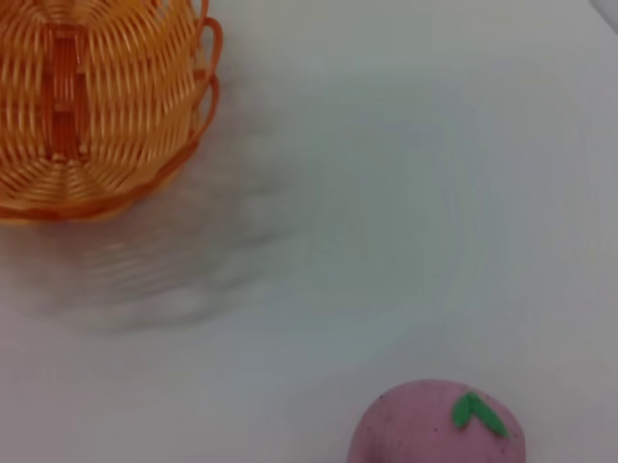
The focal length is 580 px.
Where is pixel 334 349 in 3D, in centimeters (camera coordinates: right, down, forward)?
(0.7, 4.5, 22.3)

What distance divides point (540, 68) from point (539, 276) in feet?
0.462

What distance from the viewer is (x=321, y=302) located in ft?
0.761

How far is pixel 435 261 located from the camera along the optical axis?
253 mm

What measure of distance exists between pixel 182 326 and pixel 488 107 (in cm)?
19.8

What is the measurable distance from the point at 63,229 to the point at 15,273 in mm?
24

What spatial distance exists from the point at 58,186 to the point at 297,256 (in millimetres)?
96

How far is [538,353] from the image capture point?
23.9 cm

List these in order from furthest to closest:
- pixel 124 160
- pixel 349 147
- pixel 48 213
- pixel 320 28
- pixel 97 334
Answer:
pixel 320 28
pixel 349 147
pixel 124 160
pixel 97 334
pixel 48 213

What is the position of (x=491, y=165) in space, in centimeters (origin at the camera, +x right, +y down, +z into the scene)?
(8.7, -3.3, 29.0)

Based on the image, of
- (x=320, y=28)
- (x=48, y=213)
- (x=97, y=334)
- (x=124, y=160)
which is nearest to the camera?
(x=48, y=213)

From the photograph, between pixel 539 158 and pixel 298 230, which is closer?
pixel 298 230

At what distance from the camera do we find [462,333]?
0.237 meters

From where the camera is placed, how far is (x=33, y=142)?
23.4 centimetres

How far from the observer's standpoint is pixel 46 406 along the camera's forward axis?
0.193 m

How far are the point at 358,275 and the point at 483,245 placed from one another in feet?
0.203

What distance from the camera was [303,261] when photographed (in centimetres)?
24.0

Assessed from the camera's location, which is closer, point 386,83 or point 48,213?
point 48,213

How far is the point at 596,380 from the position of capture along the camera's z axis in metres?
0.237

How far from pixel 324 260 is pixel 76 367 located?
3.96 inches

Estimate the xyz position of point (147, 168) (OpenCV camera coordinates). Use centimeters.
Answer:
(-6.2, -2.4, 21.6)

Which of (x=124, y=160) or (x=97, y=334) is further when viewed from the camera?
(x=124, y=160)

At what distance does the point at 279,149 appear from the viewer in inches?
10.59
